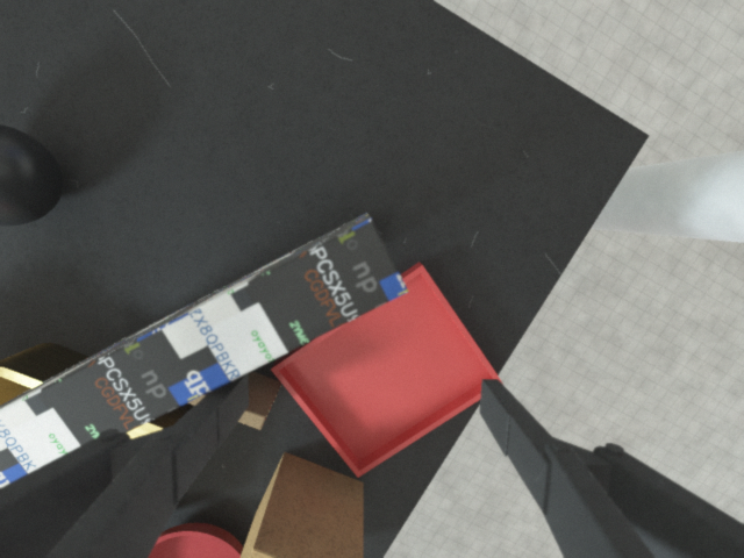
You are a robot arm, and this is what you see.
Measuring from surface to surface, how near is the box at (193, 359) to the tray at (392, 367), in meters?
about 0.028 m
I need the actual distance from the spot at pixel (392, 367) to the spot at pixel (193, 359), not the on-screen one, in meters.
about 0.205 m
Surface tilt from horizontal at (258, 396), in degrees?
about 90°
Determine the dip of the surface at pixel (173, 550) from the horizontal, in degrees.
about 0°
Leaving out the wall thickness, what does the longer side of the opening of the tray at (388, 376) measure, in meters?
about 0.136 m
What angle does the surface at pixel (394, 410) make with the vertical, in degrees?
about 90°
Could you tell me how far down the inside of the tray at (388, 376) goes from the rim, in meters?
about 0.013 m
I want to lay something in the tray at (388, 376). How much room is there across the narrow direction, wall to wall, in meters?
about 0.110 m
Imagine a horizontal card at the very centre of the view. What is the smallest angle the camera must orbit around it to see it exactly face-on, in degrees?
about 11°
